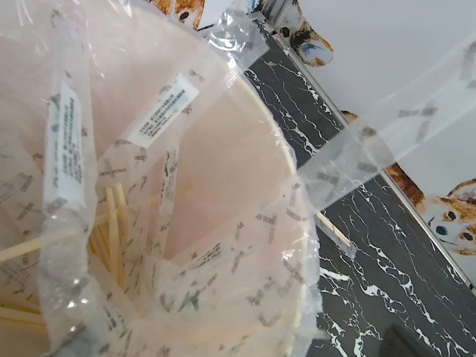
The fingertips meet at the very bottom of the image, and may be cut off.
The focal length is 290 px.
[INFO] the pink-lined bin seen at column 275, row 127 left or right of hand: Right
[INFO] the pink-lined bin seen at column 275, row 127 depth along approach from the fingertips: 3.1 inches
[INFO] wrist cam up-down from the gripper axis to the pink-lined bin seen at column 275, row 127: 1.7 inches up
